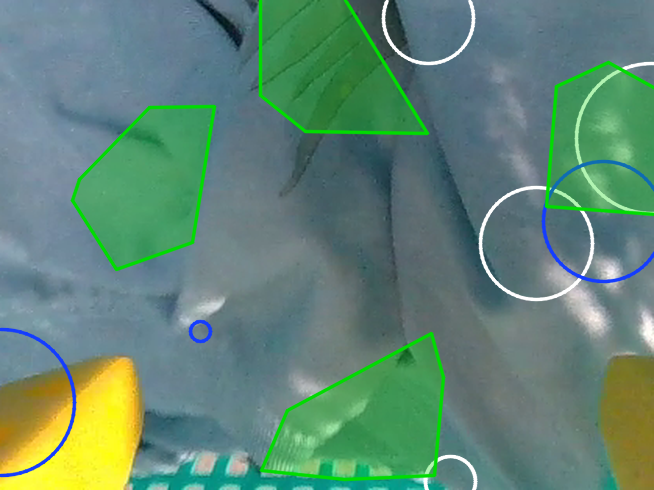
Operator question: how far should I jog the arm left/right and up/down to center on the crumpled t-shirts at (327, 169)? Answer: Left 0.8 cm, then up 1.7 cm
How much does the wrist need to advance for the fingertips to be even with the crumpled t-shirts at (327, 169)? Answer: 3.9 cm
